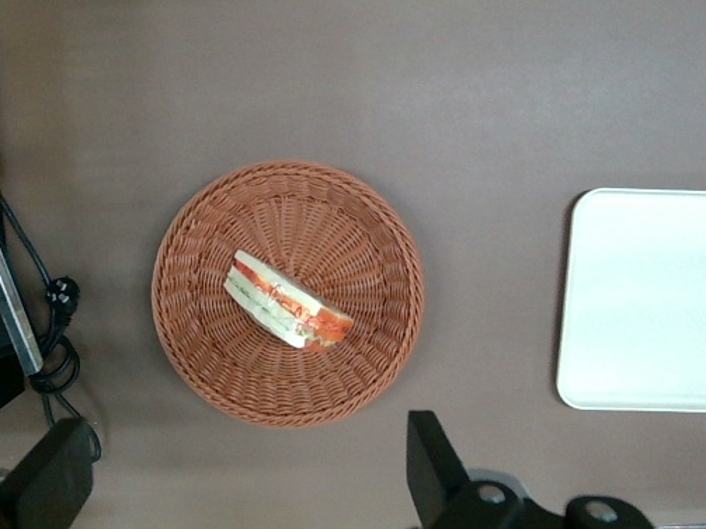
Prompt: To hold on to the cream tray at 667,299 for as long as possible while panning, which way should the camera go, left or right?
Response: right

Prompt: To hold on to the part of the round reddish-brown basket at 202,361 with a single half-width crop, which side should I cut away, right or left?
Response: right

